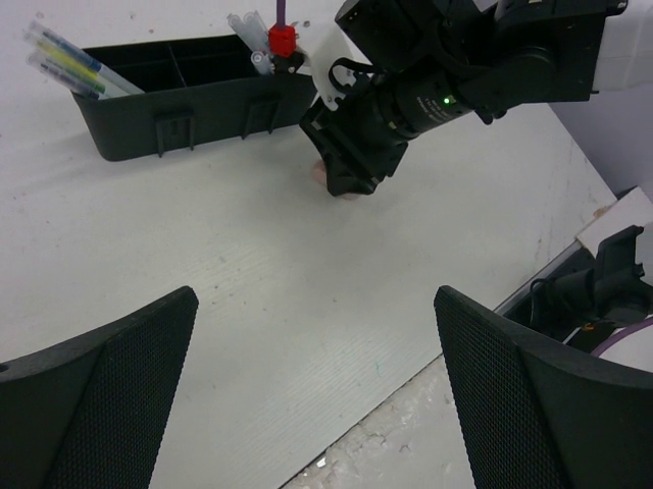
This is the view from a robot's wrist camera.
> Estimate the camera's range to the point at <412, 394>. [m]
0.417
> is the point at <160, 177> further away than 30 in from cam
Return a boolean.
false
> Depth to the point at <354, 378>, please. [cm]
40.7
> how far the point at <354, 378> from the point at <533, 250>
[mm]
315
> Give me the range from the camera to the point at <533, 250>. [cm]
54.2
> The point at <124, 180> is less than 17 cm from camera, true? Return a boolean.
false
